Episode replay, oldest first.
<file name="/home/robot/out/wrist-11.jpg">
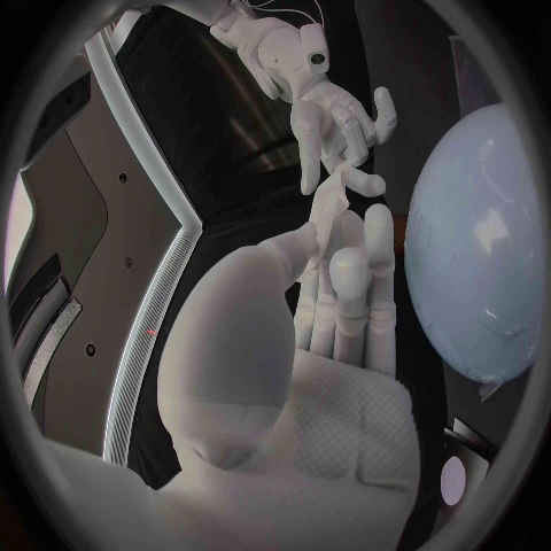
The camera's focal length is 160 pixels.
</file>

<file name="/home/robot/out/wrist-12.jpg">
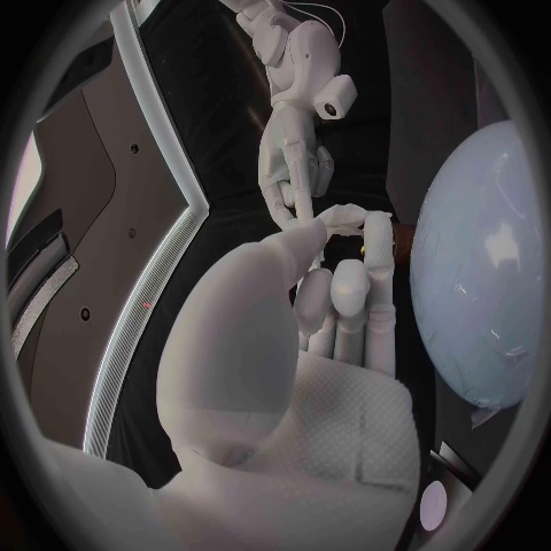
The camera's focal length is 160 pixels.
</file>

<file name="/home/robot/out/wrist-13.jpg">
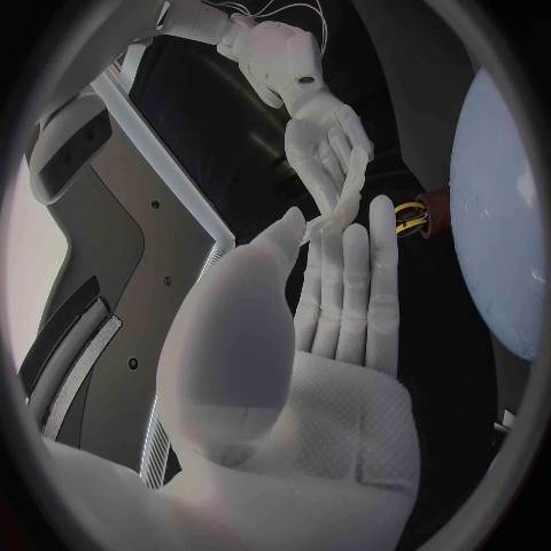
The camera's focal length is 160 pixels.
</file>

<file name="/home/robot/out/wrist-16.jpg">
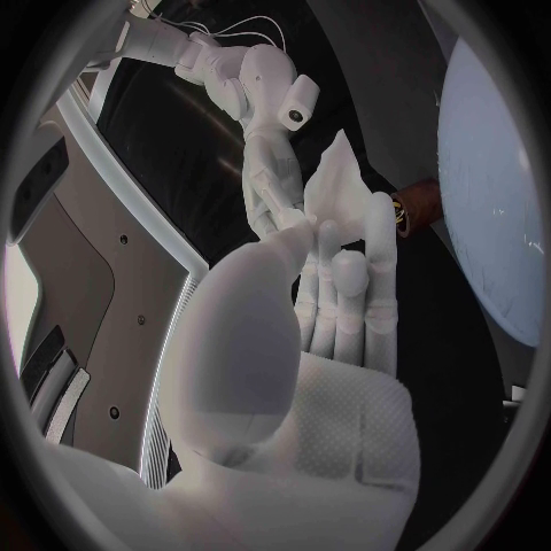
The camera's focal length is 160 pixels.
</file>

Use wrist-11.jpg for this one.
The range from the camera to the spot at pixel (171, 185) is 1.2 meters.
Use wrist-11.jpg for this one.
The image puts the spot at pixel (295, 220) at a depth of 1.0 meters.
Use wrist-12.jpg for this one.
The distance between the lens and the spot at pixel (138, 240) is 0.9 meters.
